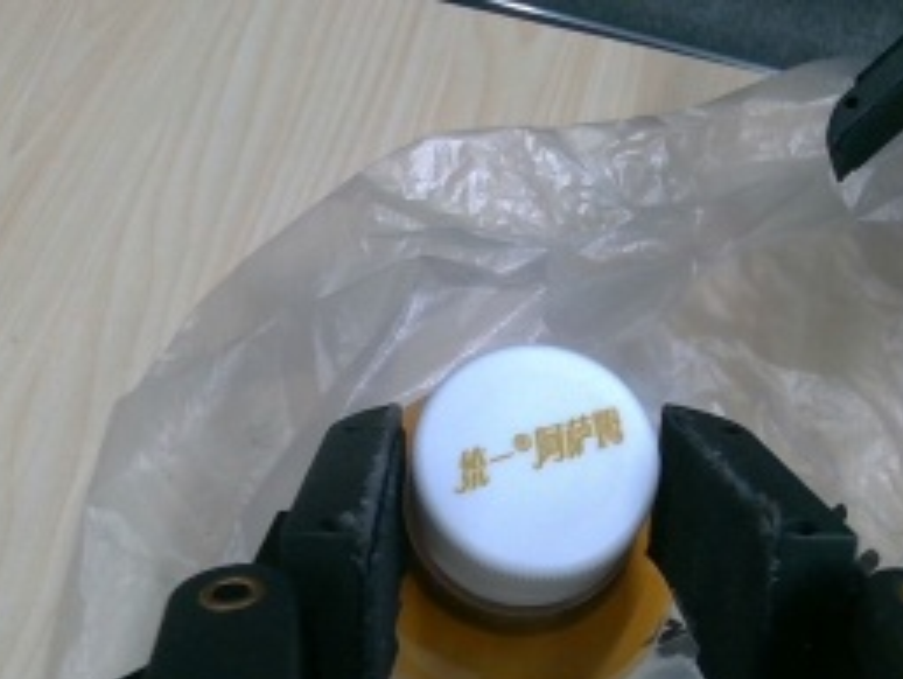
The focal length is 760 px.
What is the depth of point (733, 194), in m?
0.26
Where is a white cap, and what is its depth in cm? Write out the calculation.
Position in the image: (530, 477)
Edges: (535, 348), (535, 614)
Apparent size = 614 - 348 = 266 px
Real size ≈ 3.3 cm
Distance from the camera = focal length * real size / apparent size = 760 * 3.3 / 266 = 9.4 cm
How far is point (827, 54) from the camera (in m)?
1.20
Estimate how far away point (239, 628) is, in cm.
6.3
